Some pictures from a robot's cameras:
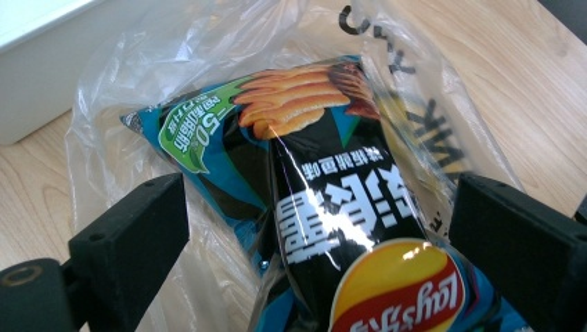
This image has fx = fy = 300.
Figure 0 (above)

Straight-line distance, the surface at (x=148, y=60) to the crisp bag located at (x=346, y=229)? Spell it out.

thirteen centimetres

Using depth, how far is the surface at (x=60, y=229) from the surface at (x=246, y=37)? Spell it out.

seventeen centimetres

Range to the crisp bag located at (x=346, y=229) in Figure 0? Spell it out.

eleven centimetres

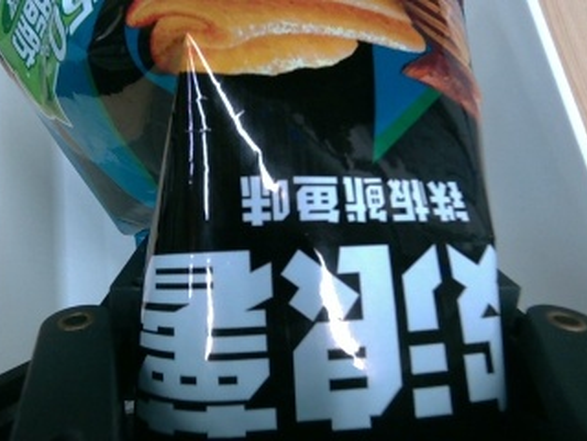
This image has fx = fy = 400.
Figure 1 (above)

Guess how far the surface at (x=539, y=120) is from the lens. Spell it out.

fifteen centimetres

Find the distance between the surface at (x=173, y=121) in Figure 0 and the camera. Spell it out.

sixteen centimetres

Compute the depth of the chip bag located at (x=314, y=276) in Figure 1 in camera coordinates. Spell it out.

six centimetres

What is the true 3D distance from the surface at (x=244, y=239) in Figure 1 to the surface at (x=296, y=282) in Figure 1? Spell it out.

one centimetre

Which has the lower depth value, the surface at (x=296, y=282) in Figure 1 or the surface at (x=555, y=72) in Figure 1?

the surface at (x=296, y=282) in Figure 1

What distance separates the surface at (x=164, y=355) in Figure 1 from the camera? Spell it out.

six centimetres

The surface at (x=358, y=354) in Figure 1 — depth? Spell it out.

six centimetres

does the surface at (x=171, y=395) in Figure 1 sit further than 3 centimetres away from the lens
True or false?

true

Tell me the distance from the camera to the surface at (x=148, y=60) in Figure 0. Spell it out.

sixteen centimetres

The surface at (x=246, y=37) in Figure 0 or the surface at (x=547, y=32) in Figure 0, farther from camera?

the surface at (x=547, y=32) in Figure 0

